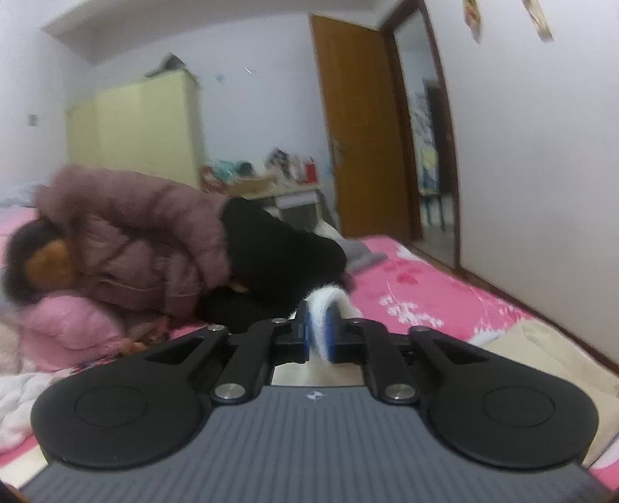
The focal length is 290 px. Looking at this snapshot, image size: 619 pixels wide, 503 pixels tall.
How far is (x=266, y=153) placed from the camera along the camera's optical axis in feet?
7.259

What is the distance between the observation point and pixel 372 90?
6.741 ft

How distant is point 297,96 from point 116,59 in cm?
181.1

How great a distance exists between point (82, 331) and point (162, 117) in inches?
66.59

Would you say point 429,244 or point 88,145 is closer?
point 88,145

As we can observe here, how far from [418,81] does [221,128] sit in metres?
1.910

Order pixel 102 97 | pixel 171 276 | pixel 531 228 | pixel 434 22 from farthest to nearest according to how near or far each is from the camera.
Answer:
pixel 102 97 → pixel 434 22 → pixel 531 228 → pixel 171 276

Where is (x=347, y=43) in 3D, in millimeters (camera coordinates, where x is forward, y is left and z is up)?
(1864, -257, 1530)

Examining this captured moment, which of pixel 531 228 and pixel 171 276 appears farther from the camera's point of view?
pixel 531 228

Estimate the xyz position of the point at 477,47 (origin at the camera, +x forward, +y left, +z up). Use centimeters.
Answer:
(106.7, -84.3, 99.4)

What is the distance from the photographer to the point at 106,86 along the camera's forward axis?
1.852m

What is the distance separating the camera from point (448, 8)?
1.118 m

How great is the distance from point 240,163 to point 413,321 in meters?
1.844

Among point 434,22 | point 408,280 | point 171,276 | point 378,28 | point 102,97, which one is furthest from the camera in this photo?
point 378,28

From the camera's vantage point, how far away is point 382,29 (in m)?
2.005

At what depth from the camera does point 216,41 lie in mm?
1940

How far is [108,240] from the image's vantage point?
0.528m

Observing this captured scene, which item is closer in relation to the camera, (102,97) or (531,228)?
(531,228)

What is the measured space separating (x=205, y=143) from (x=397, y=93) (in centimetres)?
167.6

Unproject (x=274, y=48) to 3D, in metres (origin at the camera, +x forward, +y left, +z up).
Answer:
(2.014, 0.331, 1.598)

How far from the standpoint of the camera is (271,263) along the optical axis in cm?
60.4

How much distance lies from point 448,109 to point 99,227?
5.980ft

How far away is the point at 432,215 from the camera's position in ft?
9.320
